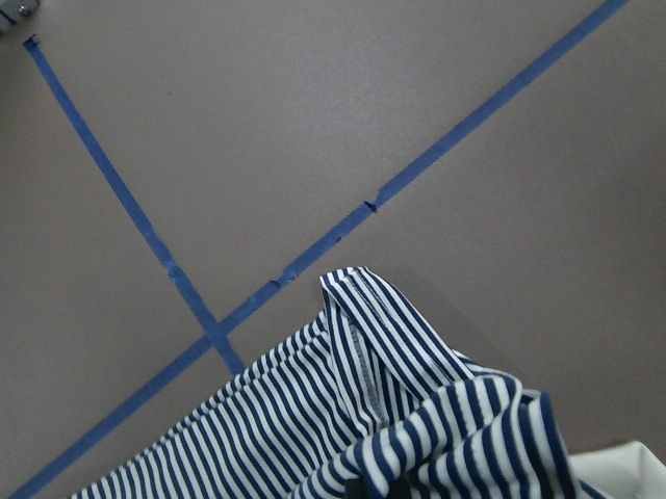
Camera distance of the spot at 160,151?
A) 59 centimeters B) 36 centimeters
B
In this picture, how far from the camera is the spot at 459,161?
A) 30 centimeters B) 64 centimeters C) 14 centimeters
A
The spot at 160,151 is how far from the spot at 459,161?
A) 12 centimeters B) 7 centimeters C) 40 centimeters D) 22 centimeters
D
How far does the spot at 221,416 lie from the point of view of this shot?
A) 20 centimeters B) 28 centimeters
B
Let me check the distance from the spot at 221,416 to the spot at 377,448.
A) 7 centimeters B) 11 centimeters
B
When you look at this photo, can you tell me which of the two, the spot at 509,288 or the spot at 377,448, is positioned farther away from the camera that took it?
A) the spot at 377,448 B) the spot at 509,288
B
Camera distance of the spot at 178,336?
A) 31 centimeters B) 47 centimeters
A
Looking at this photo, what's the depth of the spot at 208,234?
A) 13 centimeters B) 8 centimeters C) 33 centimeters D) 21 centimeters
C
